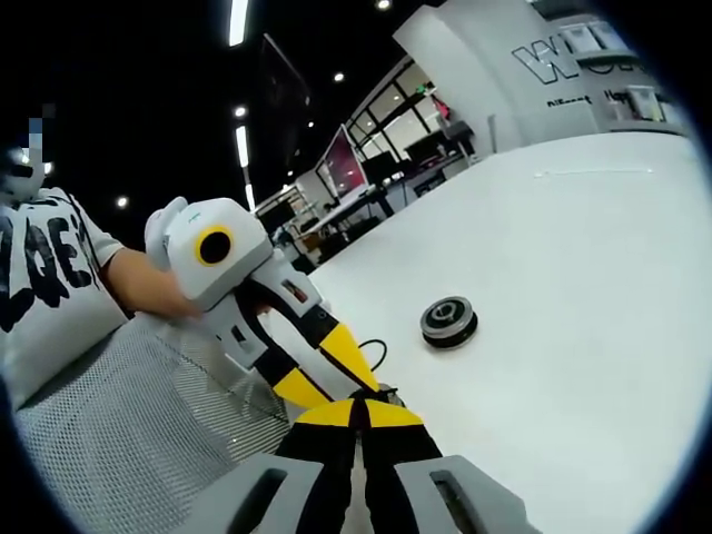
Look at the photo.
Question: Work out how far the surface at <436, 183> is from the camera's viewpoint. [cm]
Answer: 197.2 cm

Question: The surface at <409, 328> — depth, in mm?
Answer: 205 mm

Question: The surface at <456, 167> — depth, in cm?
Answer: 197.3 cm

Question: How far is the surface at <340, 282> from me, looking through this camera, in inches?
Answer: 17.1 in

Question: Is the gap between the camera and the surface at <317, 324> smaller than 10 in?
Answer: yes

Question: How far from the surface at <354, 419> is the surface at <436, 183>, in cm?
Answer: 226.0 cm

